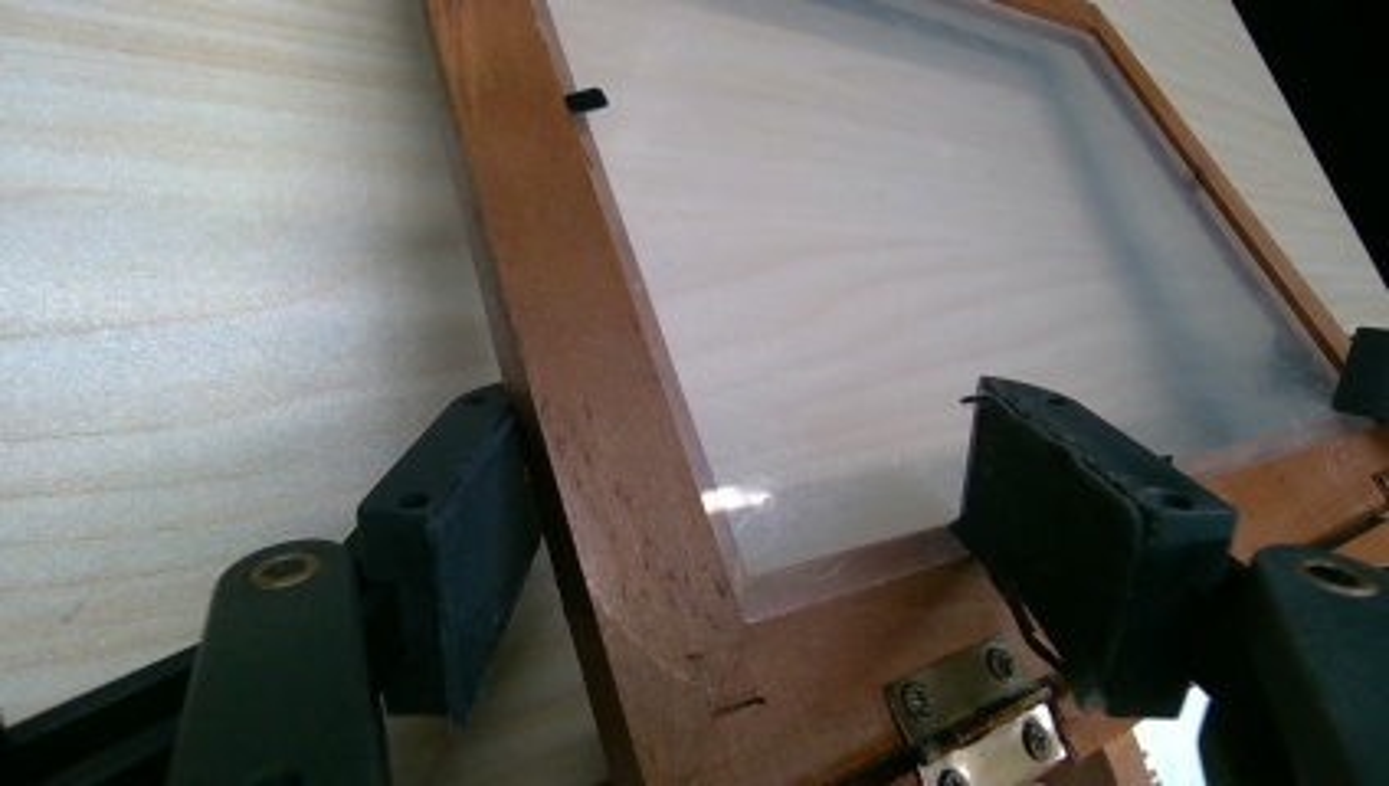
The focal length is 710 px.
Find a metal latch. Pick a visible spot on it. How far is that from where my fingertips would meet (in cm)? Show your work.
Where the fingertips would meet: pixel (754, 440), depth ≈ 11.4 cm
Metal latch: pixel (971, 705), depth ≈ 8.6 cm
Forward = object depth - fingertip depth = 8.6 - 11.4 = -2.8 cm
Right of the fingertips ≈ 2.4 cm
Down from the fingertips ≈ 3.1 cm
Straight-line distance = sqrt(forward^2 + right^2 + down^2) = sqrt((-2.8)^2 + 2.4^2 + 3.1^2) = 4.8 cm
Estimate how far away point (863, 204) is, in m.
0.19
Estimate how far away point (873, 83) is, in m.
0.21
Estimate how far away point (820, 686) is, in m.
0.08
